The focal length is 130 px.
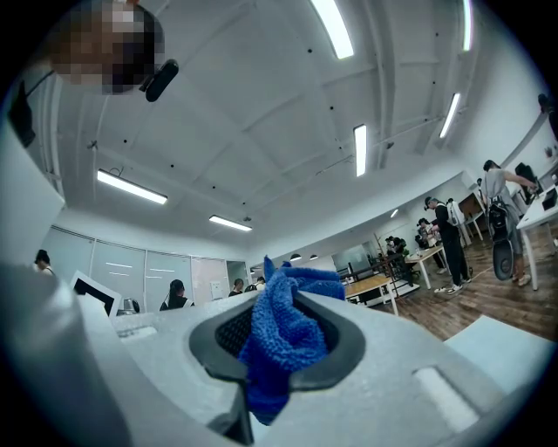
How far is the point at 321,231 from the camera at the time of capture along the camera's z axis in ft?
12.324

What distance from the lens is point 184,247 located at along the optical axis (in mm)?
2848

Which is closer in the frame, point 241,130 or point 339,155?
point 241,130

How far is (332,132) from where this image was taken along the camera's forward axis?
2.272m

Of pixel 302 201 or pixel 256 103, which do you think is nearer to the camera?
pixel 256 103

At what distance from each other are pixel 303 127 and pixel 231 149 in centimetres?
145.7

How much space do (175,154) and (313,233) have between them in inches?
153.21

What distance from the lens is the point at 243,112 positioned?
170.9 cm

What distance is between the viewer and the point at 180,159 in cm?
205.0

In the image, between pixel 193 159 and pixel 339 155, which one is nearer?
pixel 193 159

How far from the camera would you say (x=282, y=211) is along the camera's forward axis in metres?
4.516

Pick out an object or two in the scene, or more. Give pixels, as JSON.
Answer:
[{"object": "cloth", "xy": [283, 336]}]

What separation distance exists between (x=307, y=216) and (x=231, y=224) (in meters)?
2.292

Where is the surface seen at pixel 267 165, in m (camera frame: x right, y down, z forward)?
(-0.297, -1.355, 2.816)

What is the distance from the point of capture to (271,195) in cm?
376.6

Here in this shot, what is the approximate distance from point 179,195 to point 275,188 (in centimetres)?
247.1

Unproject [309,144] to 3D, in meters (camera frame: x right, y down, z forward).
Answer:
(0.632, -1.725, 2.515)

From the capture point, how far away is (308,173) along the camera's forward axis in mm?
3275
